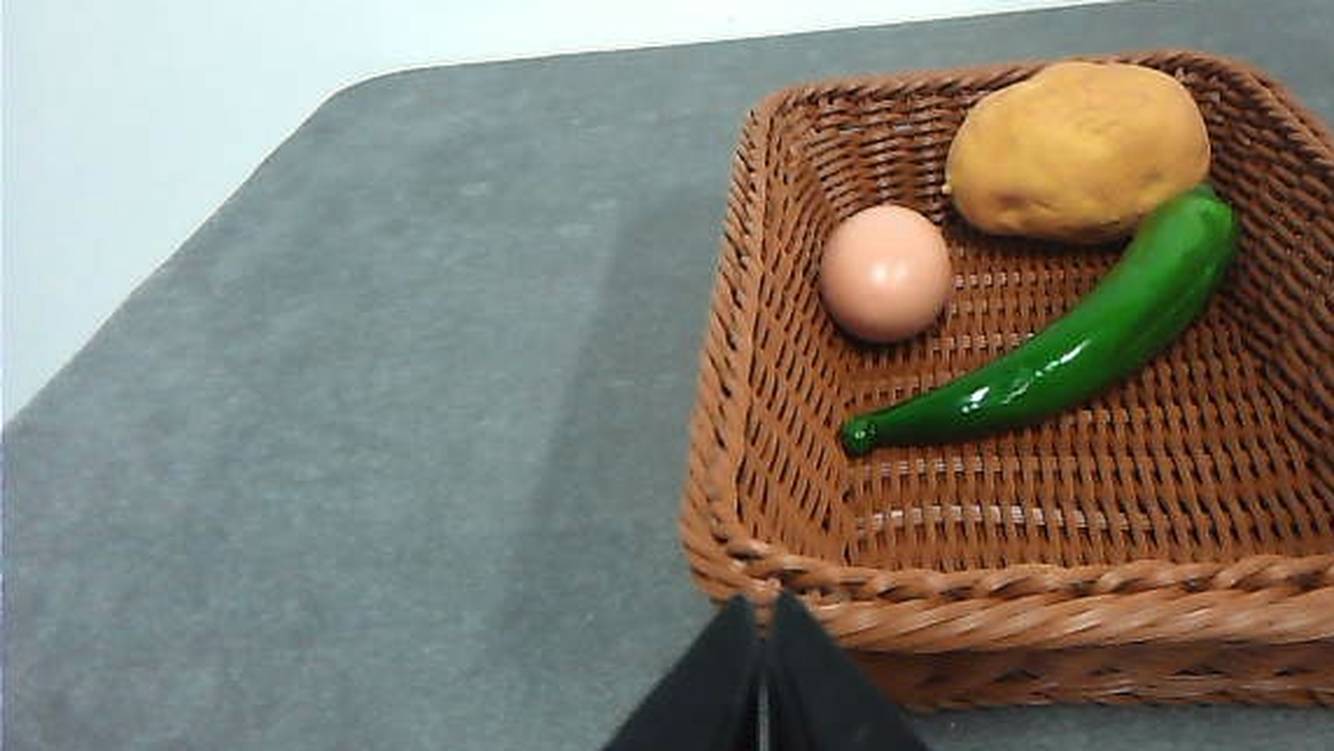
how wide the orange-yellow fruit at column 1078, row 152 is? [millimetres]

About 90 mm

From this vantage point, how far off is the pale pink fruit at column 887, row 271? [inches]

About 13.3 in

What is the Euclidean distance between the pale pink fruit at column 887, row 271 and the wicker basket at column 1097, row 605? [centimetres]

About 16.3 cm

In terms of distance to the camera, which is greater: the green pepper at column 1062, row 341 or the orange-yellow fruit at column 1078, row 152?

The orange-yellow fruit

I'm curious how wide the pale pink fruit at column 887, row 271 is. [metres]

About 0.044 m

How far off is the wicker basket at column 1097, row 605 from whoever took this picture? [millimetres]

About 193 mm

